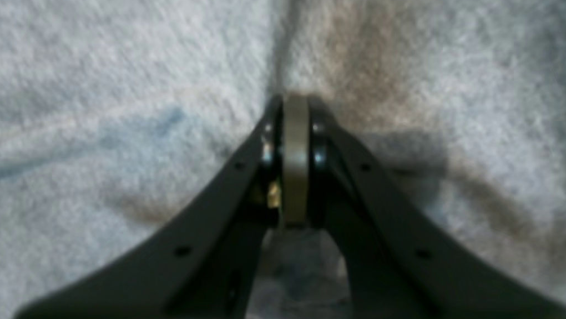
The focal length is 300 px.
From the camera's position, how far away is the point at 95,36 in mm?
133

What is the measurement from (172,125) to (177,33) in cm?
3.7

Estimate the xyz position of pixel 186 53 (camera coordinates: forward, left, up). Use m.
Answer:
(0.120, 0.038, 0.042)

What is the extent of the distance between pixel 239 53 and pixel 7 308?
0.188 metres

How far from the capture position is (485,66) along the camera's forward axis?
3.73 inches

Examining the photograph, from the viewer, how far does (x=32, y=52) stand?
0.465 feet

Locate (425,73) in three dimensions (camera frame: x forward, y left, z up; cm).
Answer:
(9.9, -4.8, 2.9)

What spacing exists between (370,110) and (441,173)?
0.108 feet

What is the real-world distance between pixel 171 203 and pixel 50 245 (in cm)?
7.9

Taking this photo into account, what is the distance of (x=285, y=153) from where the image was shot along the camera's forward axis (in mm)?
90

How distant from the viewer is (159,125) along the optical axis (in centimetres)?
12.5

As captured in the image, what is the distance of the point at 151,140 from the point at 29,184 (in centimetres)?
8.1

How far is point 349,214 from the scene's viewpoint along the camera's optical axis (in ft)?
0.259

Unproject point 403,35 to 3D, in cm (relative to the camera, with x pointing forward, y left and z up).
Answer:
(9.8, -4.1, 4.2)

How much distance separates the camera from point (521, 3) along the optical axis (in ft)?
0.288

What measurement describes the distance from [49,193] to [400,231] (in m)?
0.168

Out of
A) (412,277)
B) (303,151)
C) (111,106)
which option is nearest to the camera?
(412,277)

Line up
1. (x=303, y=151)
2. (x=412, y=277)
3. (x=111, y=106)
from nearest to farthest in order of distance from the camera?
(x=412, y=277)
(x=303, y=151)
(x=111, y=106)

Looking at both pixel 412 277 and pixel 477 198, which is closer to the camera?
pixel 412 277

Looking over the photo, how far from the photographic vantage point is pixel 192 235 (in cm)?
6.4

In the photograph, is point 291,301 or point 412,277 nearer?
point 412,277

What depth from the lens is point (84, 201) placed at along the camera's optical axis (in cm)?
15.2
